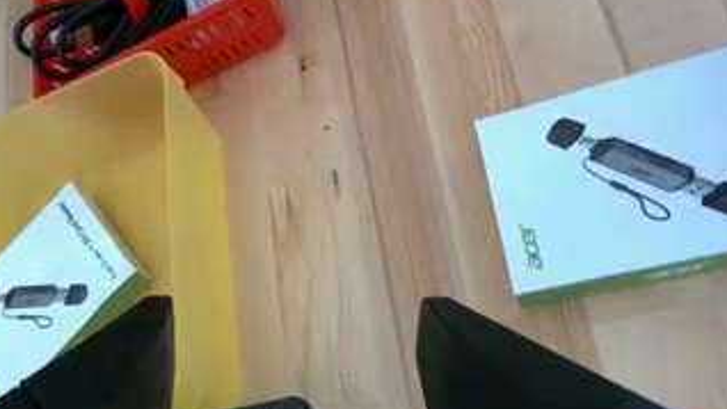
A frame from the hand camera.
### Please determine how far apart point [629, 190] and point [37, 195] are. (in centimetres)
about 33.5 centimetres

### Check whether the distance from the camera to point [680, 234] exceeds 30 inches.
no

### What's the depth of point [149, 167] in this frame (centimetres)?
about 42.2 centimetres

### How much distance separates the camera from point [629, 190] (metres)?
about 0.308 metres

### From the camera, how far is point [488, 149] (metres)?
about 0.335 metres

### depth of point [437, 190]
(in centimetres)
about 35.4 centimetres

